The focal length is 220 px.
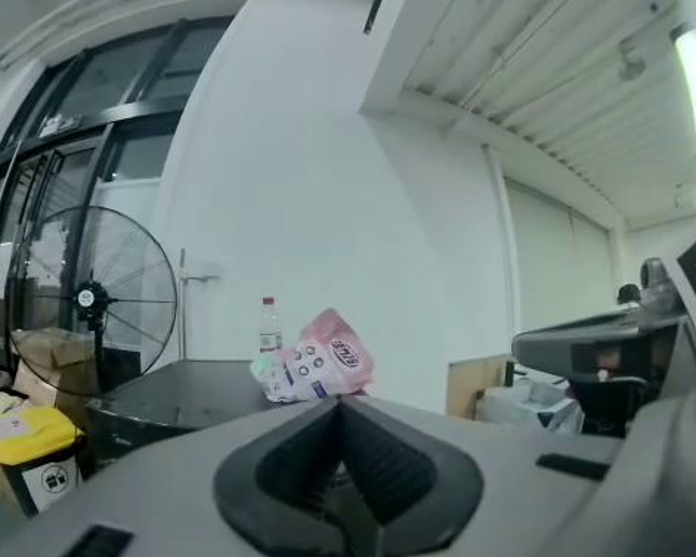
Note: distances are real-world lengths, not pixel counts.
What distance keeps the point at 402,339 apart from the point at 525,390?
0.970m

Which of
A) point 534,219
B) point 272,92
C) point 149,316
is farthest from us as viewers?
point 534,219

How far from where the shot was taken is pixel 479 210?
150.1 cm

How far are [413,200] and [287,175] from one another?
0.759 m

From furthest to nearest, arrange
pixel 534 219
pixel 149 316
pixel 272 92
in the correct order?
pixel 534 219 > pixel 272 92 > pixel 149 316

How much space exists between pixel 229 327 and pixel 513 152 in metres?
2.627

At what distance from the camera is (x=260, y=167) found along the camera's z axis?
1096mm

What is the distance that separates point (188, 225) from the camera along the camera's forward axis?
3.150 feet

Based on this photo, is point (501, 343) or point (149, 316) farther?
point (501, 343)

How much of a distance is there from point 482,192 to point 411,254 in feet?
2.954

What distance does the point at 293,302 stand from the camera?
105.4 cm

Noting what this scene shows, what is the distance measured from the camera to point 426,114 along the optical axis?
1431mm

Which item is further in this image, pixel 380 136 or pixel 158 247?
pixel 380 136

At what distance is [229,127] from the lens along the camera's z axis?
3.544 feet

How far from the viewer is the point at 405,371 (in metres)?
1.170

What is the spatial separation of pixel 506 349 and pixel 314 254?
1.509 metres

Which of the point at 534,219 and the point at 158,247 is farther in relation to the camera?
the point at 534,219

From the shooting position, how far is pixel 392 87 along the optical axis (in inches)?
44.71

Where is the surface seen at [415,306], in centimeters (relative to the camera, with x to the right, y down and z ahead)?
(38.4, 15.8, 123.4)

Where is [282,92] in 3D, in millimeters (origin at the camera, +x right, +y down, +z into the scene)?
(-413, -1244, 1202)

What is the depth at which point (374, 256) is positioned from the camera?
3.939 ft

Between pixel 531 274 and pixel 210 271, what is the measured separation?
2500 mm

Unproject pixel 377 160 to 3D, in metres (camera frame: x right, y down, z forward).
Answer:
(0.189, -0.734, 1.297)
